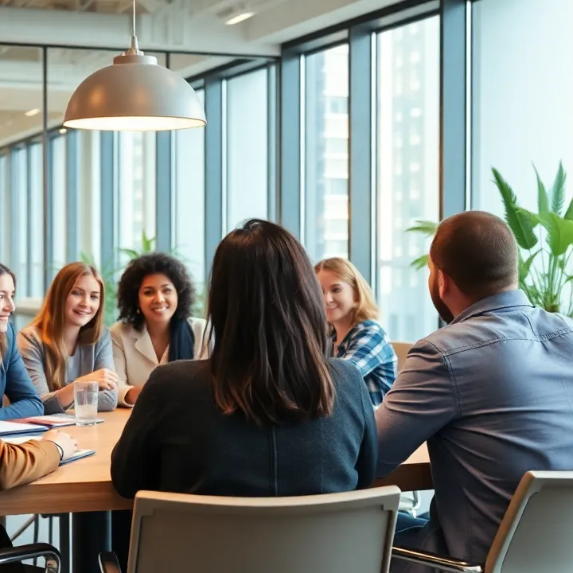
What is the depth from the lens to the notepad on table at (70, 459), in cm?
243.9
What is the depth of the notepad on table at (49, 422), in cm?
299.0
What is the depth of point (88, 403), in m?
2.948
